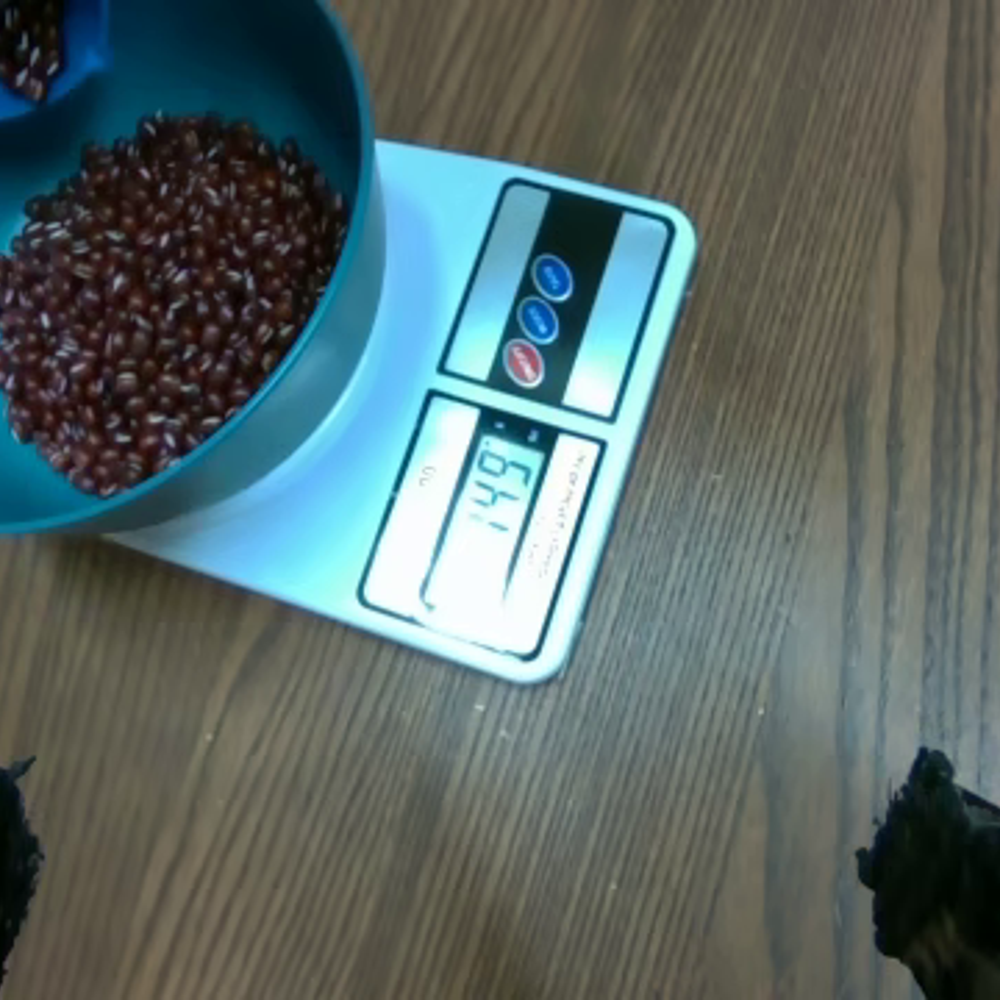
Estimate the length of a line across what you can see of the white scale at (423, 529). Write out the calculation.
Actual size ≈ 15.0 cm
Edges: (335, 619), (487, 163)
Size in the image = √((487 - 335)² + (619 - 163)²) = 481 px
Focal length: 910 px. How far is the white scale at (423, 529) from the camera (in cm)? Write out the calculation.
Depth = focal length · actual size / size in the image = 910 · 15.0 / 481 = 28.4 cm
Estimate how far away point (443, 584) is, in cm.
26.2
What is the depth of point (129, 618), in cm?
30.1
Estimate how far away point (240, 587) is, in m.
0.295
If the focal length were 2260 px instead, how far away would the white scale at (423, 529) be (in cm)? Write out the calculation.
Depth = focal length · actual size / size in the image = 2260 · 15.0 / 481 = 70.5 cm
